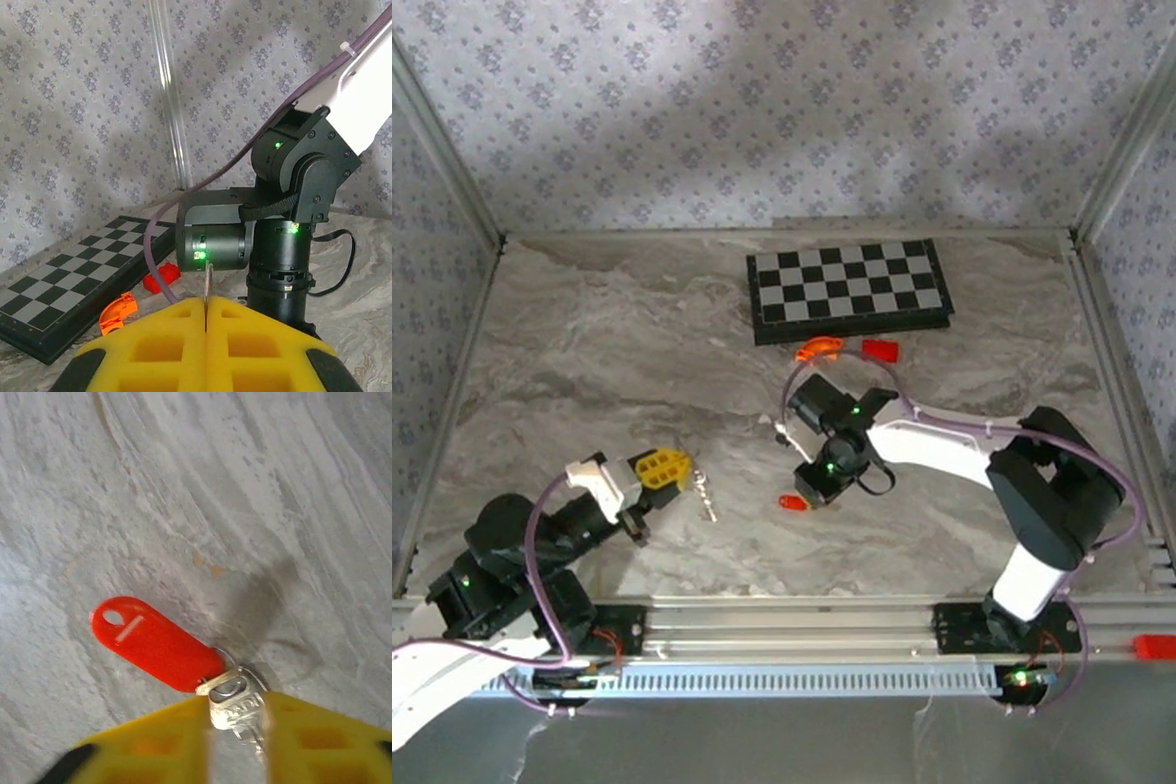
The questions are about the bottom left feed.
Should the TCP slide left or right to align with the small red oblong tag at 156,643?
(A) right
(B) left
(B)

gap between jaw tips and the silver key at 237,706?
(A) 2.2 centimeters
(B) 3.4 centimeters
(A)

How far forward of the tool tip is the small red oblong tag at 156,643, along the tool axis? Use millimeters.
16 millimeters

